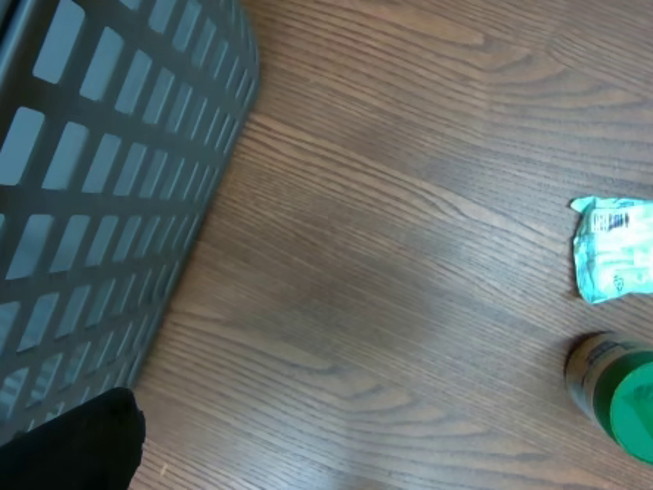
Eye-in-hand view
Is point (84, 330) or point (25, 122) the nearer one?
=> Point (25, 122).
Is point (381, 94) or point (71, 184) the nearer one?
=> Point (71, 184).
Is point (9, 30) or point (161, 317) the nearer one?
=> Point (9, 30).
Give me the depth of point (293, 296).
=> 393 mm.
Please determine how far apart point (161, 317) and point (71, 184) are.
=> 205 mm.
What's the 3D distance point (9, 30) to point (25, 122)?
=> 30 mm.
